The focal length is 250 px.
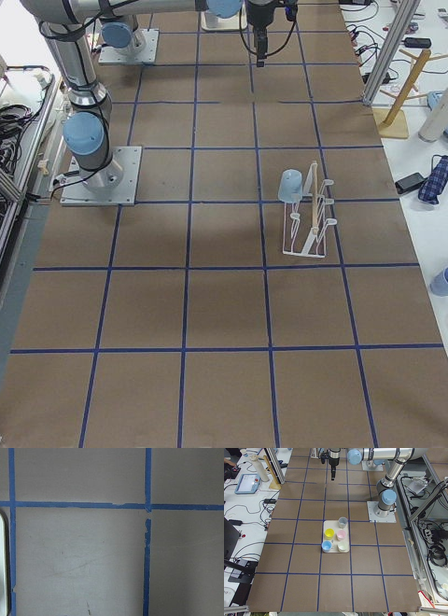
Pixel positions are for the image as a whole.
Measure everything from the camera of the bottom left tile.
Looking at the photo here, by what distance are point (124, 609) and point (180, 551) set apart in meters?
0.148

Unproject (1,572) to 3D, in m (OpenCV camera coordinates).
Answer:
(-0.198, 0.072, 0.469)

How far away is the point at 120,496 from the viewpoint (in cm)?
44.9

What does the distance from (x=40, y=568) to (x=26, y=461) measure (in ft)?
0.631

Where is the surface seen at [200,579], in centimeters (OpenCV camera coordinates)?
(16.0, 8.6, 45.4)

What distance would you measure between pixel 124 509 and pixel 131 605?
0.576 feet

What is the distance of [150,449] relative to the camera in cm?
43.9

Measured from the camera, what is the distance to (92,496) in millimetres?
452

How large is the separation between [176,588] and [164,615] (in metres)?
0.055

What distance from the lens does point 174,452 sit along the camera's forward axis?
43.8 centimetres

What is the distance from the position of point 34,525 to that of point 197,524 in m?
0.292

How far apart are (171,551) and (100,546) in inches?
5.02

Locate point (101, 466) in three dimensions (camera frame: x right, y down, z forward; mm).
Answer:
(-19, -115, 447)

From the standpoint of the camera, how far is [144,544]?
0.454m

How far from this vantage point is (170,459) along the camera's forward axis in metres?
0.439

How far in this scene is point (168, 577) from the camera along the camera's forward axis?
1.500 feet

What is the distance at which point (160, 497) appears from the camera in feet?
1.462

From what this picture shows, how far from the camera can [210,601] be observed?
457 mm
